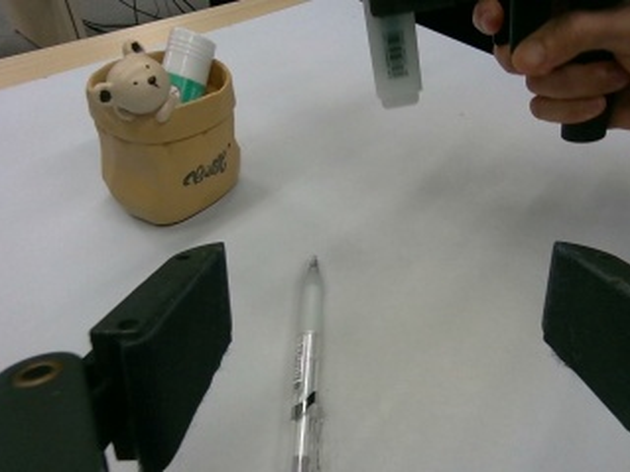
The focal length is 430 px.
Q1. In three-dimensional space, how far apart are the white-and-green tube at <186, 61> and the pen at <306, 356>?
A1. 17.5 centimetres.

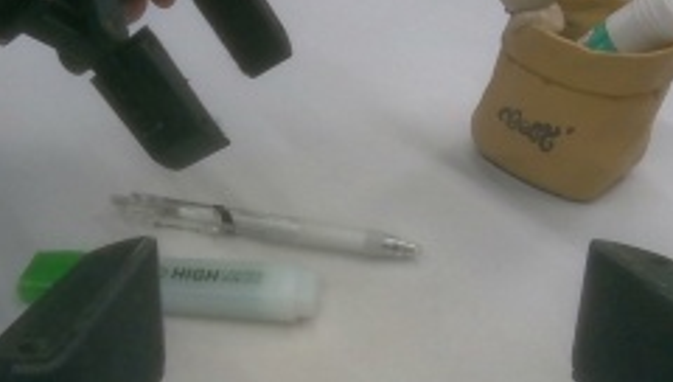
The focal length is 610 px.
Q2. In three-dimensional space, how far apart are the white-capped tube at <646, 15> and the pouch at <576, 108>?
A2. 4.4 centimetres.

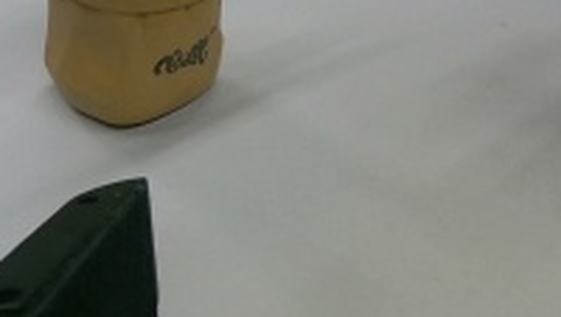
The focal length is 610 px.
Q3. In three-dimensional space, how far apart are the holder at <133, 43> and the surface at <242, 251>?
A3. 10.0 centimetres.

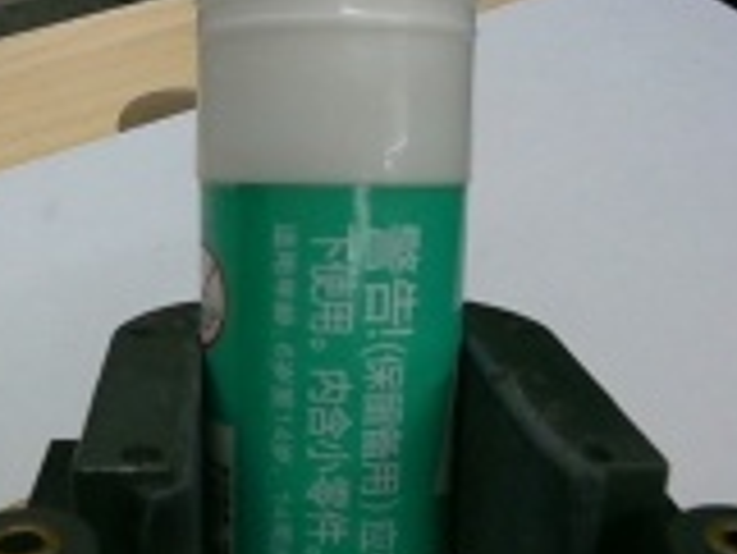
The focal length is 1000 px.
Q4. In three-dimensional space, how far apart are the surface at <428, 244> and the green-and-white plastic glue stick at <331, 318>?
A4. 1.0 centimetres.

